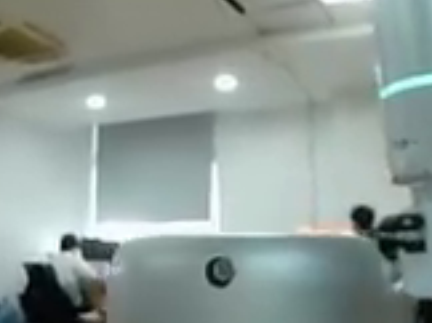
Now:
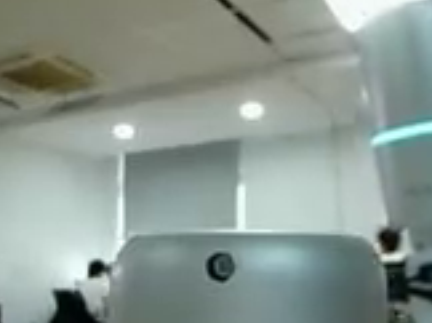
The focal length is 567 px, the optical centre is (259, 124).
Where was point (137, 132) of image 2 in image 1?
[109, 103]
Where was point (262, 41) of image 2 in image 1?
[236, 11]
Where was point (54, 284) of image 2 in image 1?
[25, 257]
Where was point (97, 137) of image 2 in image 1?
[69, 108]
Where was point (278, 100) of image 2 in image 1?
[252, 73]
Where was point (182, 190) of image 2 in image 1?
[156, 164]
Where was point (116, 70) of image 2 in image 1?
[86, 40]
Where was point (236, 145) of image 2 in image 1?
[209, 118]
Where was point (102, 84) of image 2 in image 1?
[73, 53]
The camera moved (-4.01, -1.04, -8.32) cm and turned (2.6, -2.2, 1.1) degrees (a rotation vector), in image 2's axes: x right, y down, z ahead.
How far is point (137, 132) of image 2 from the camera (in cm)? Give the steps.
In image 1: (109, 103)
Lens distortion: small
With the camera's turn undone = (109, 103) rotated by (-2.6, 2.2, -1.1) degrees = (132, 131)
Parallax in x = 132 - 137 = -5 px, too small to triangulate
Depth ~ 550.9 cm
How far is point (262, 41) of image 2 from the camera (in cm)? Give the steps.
In image 1: (236, 11)
Lens distortion: small
With the camera's turn undone = (236, 11) rotated by (-2.6, 2.2, -1.1) degrees = (256, 38)
Parallax in x = 256 - 262 = -6 px, too small to triangulate
Depth ~ 400.2 cm
